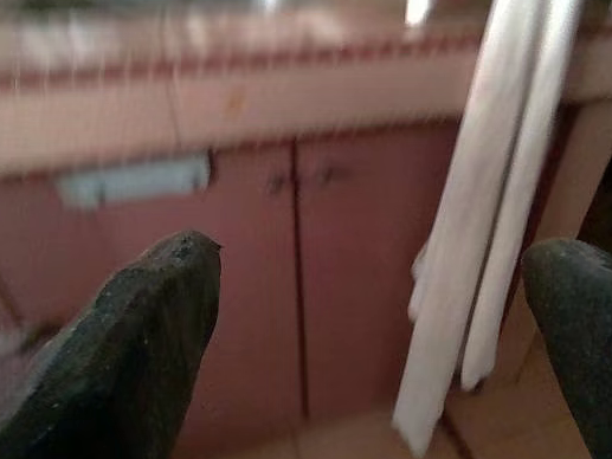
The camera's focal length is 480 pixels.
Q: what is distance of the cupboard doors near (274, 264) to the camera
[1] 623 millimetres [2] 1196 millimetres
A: [1] 623 millimetres
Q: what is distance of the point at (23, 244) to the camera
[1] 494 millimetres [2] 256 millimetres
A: [1] 494 millimetres
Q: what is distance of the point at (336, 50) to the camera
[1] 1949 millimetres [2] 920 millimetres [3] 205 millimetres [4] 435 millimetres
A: [4] 435 millimetres
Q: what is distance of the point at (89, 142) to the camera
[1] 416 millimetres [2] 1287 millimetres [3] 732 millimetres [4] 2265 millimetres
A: [1] 416 millimetres
